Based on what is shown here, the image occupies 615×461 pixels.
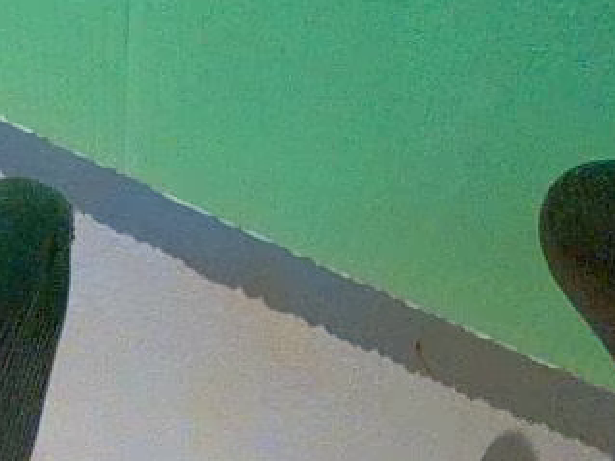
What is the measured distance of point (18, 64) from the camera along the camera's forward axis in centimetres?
17.8

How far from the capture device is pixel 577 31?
0.119 meters

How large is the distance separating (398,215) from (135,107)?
63mm

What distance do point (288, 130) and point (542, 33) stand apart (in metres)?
0.055

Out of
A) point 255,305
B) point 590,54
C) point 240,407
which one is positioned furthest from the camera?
point 240,407

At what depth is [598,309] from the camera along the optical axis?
0.096 m

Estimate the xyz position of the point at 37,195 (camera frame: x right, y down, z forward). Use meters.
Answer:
(-0.033, -0.004, 0.093)

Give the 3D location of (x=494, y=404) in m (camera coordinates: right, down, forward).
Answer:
(0.046, 0.042, 0.199)

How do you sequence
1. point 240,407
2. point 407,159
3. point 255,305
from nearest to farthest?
point 407,159 → point 255,305 → point 240,407

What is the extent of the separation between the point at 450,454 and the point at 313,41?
0.426 ft

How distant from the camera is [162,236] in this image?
211 millimetres

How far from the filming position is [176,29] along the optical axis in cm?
15.3

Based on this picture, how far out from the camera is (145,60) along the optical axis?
0.529 ft

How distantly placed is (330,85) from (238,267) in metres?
0.075

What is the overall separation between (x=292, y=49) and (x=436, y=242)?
4.8cm

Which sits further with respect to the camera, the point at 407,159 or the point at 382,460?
the point at 382,460

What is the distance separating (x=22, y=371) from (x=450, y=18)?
86 millimetres

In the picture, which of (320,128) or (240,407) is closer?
(320,128)

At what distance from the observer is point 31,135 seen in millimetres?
206

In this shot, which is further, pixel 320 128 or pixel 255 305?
pixel 255 305

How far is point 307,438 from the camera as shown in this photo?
9.67 inches

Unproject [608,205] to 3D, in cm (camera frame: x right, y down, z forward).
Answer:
(3.4, -0.3, 9.1)

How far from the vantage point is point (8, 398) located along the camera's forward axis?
3.00 inches
